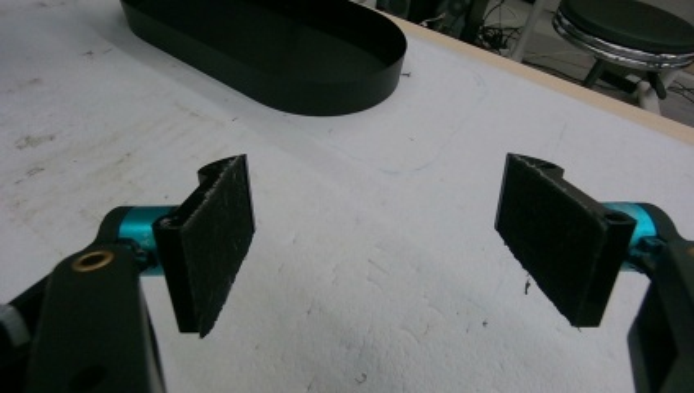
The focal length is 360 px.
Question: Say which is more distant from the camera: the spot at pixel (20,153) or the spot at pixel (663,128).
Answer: The spot at pixel (663,128) is deeper.

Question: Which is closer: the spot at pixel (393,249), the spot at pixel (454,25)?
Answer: The spot at pixel (393,249), I think.

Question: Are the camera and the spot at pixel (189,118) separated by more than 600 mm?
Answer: nope

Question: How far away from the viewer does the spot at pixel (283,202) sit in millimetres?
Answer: 214 mm or so.

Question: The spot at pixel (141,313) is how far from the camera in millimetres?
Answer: I'd say 55 mm.

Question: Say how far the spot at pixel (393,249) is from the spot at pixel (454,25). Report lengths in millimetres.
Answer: I get 1582 mm.

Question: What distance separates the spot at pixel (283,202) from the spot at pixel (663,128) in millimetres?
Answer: That's roughly 357 mm.

